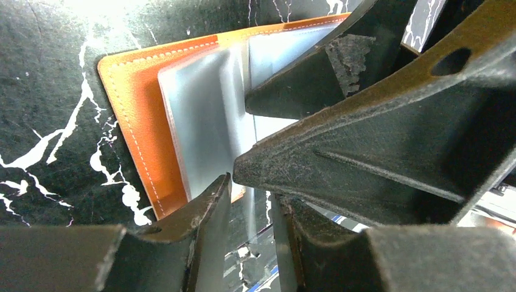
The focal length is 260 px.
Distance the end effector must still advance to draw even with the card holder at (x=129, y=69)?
17mm
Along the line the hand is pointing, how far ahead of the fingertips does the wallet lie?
24mm
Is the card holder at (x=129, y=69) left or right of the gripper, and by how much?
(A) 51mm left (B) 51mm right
(A) 51mm left
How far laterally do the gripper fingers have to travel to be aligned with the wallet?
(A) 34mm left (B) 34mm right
(A) 34mm left
